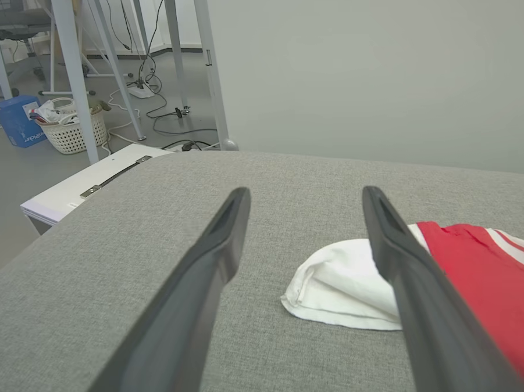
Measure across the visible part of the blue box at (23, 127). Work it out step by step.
Physical span ≈ 20.3 cm
Opposite edges: (13, 98), (30, 144)
Apparent span = √((30 − 13)² + (144 − 98)²) = 49 px
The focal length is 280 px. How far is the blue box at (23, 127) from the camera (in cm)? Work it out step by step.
Depth = focal length × physical span ÷ apparent span = 280 × 20.3 ÷ 49 = 116.0 cm
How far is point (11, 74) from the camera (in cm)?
178.9
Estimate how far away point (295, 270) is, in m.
0.227
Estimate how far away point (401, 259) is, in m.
0.077
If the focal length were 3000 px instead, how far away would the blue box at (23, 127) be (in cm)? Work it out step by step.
Depth = focal length × physical span ÷ apparent span = 3000 × 20.3 ÷ 49 = 1242.9 cm
